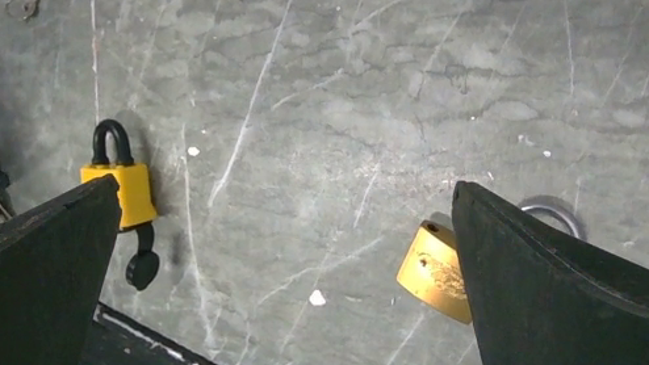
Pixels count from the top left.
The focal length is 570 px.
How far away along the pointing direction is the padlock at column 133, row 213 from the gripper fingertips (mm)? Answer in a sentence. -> Moving straight along its axis, the tool tip reaches the level of the padlock at column 133, row 213 after 90 mm.
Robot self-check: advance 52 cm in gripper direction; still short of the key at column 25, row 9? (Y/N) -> N
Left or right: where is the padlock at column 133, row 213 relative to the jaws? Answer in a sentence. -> For alignment with the padlock at column 133, row 213, the direction of travel is left.
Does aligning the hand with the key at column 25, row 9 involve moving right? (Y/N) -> N
